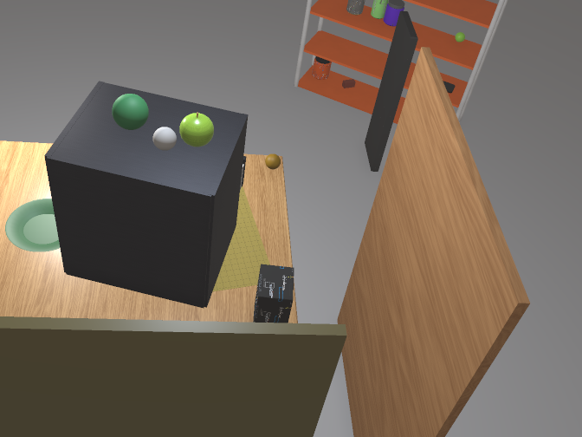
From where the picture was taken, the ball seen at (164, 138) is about 4 ft away.
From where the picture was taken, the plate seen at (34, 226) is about 5 ft away.
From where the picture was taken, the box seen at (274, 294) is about 4 ft away.
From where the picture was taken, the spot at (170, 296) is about 5 ft away.
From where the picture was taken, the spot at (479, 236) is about 4 ft away.
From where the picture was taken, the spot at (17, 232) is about 5 ft away.
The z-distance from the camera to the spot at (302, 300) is 8 ft.
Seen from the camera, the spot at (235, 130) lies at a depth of 4 ft.
